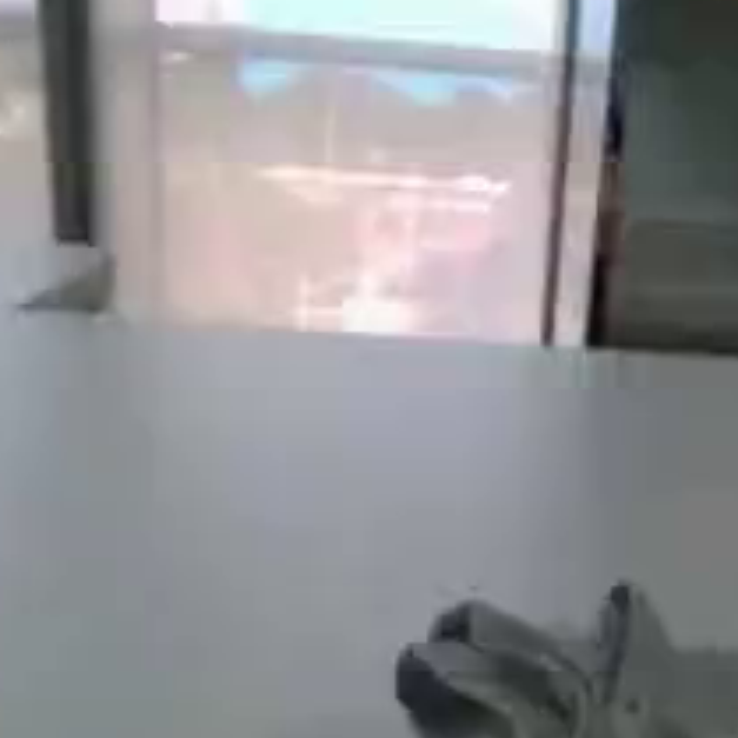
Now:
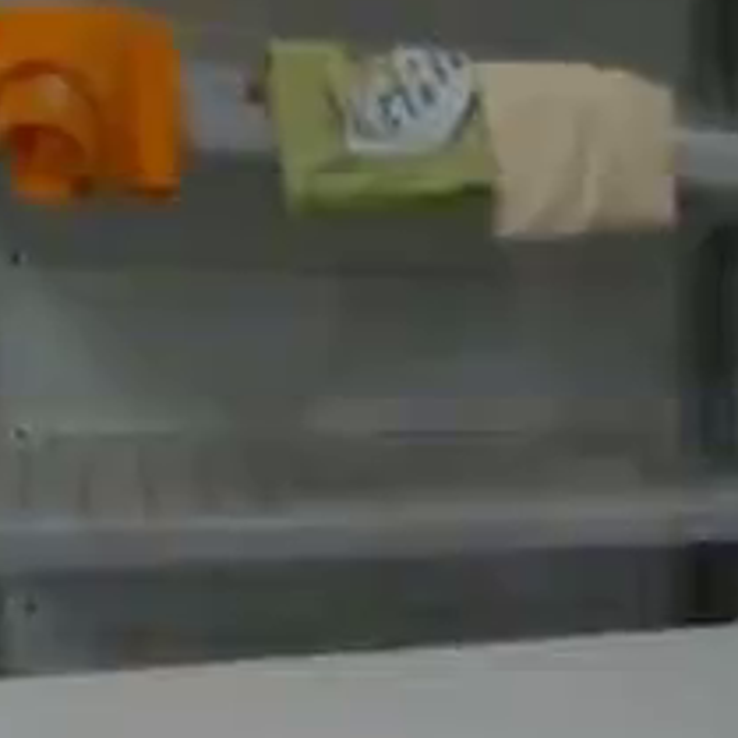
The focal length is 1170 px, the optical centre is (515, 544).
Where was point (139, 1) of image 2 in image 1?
out of view
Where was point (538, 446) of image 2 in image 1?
out of view
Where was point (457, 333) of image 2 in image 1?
out of view
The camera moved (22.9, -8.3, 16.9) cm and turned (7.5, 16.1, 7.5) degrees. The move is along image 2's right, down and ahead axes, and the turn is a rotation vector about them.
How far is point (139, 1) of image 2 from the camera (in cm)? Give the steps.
Same point in image 1: out of view, so can't triangulate
Estimated depth ≈ 131.0 cm
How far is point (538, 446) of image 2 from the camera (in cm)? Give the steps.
Same point in image 1: out of view, so can't triangulate
Estimated depth ≈ 144.6 cm
